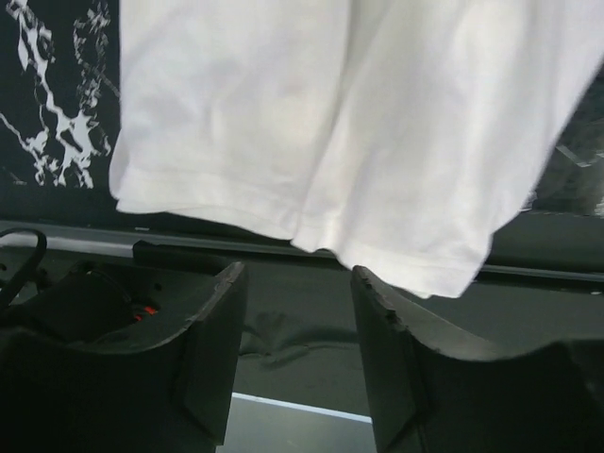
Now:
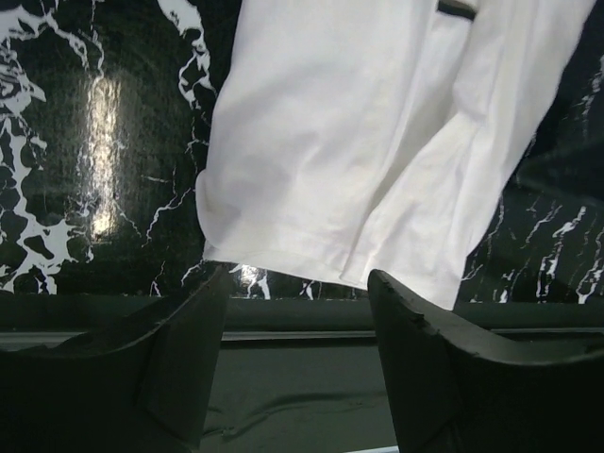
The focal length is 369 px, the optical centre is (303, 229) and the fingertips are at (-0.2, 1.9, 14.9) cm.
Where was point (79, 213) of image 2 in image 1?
[90, 103]
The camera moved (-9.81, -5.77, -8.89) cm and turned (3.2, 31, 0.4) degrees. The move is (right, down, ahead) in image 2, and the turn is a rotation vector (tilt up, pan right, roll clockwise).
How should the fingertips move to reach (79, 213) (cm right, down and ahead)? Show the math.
Match in image 1: (90, 103)
Lens distortion: small
With the camera's turn undone = (90, 103) rotated by (-3.2, -31, -0.4) degrees = (-348, 43)
Shift in x = -348 - 79 = -427 px
Pixels from centre = -348 - 303 = -651 px
Depth = (focal length · move right - pixels from centre · move ahead) / shift = (369 · (-9.81) - (-651) · (-8.89)) / (-427) = (-3619.89 - 5787.39) / (-427) = -9407.28 / (-427) = 22.0 cm
Right of the camera ≈ -13.5 cm
Down from the camera ≈ -1.0 cm
Offset = (right, down, depth) - fingertips = (-13.5, -1.0, 22.0) - (-0.2, 1.9, 14.9) = (-13.3, -2.9, 7.1) cm
Between the fingers? no
